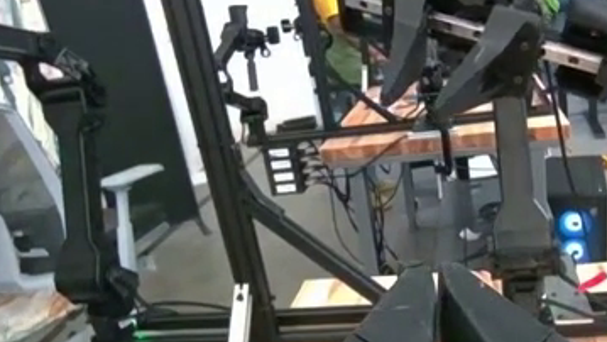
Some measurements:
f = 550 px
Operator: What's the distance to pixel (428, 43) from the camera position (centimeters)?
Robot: 36.9 cm.
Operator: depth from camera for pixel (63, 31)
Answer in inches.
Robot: 123.7 in.
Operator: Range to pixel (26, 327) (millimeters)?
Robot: 2804 mm.
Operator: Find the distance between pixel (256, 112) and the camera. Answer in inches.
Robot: 75.5 in.
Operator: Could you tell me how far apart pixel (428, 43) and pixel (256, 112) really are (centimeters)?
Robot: 157.0 cm.
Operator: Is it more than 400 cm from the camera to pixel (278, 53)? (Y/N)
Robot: N.
